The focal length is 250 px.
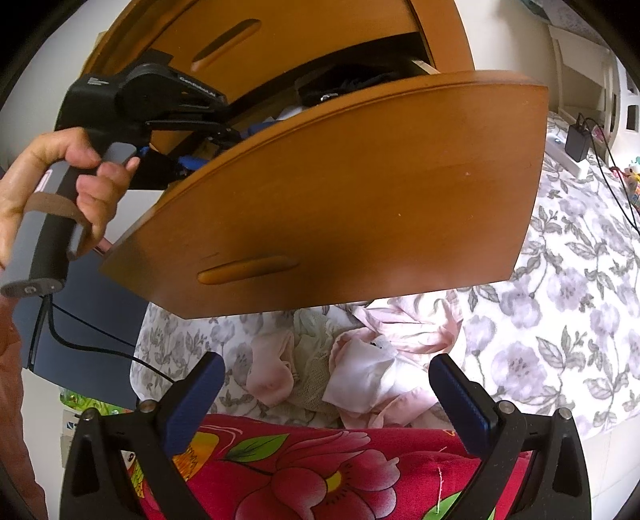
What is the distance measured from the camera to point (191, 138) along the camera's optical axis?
327 millimetres

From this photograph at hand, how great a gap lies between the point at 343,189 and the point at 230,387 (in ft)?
1.234

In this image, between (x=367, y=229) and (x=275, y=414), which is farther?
(x=275, y=414)

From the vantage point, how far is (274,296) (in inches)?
8.11

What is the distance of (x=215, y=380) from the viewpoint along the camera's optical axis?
0.096 m

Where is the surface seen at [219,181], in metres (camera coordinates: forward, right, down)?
(0.101, -0.049, -0.047)

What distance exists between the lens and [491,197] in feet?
0.300

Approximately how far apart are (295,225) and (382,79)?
23.1 centimetres

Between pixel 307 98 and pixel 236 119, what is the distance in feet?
0.547

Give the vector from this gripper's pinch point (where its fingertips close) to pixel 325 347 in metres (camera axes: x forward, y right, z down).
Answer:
(0.172, 0.000, 0.046)

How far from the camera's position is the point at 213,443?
12.6cm

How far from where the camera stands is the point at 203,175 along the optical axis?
9.9 cm

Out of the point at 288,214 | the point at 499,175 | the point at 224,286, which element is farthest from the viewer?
the point at 224,286

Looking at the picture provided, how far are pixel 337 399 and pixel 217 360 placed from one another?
0.177 meters

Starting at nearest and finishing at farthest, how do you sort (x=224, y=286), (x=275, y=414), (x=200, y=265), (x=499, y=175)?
(x=499, y=175) < (x=200, y=265) < (x=224, y=286) < (x=275, y=414)

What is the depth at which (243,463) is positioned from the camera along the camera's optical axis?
106 mm

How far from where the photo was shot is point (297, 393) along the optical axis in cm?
26.6

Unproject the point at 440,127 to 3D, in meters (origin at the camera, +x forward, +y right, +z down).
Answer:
(0.069, 0.042, -0.056)

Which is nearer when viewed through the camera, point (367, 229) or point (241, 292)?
point (367, 229)

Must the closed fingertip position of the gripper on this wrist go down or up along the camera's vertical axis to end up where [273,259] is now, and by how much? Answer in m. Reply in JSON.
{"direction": "up", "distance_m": 0.051}

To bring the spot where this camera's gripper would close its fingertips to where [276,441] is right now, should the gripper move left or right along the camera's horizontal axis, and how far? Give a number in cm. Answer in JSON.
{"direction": "left", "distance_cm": 3.1}

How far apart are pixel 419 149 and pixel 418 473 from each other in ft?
0.458

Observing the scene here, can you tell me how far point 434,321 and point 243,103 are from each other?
1.429 feet

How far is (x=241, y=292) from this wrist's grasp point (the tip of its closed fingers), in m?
0.108

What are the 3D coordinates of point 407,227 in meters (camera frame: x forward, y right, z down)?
(0.119, 0.042, -0.028)

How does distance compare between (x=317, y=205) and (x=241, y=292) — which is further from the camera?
(x=241, y=292)

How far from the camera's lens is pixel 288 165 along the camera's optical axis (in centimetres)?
9.3
